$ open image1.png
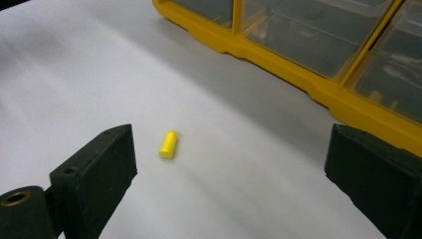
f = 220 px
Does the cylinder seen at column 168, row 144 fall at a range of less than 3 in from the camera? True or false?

false

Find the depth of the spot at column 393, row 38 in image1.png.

5.6 in

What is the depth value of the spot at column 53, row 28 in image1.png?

12.2 in

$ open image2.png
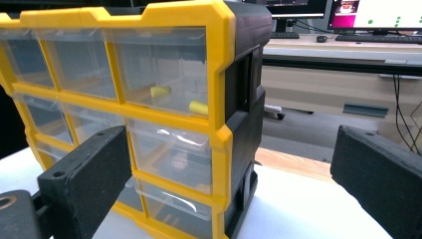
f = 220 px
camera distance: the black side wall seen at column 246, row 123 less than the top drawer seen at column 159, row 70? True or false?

false

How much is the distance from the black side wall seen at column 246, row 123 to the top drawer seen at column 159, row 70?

4.3 in

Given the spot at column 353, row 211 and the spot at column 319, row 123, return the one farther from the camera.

the spot at column 319, row 123

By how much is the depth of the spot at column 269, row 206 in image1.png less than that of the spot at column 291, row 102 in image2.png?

50.1 in

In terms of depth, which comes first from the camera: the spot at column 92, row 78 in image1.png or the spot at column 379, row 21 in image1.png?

the spot at column 379, row 21 in image1.png

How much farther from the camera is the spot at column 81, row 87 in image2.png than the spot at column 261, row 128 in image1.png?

3.0 in

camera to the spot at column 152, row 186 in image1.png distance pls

6.8 in

